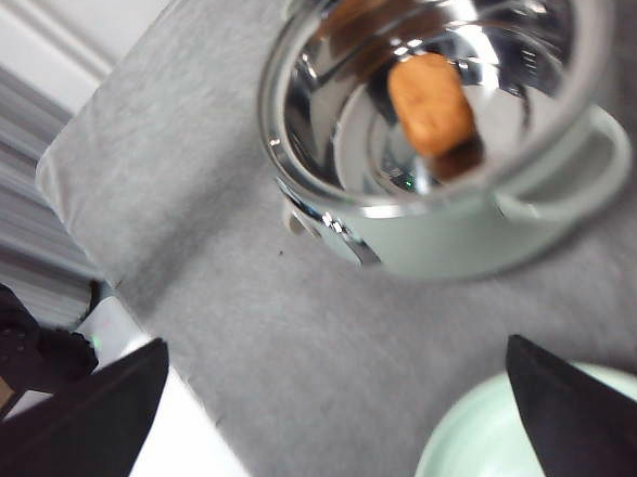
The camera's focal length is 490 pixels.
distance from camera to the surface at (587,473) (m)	0.089
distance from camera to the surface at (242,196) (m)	0.531
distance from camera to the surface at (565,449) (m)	0.095
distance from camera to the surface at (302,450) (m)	0.390
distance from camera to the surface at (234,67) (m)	0.626
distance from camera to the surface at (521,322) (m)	0.349
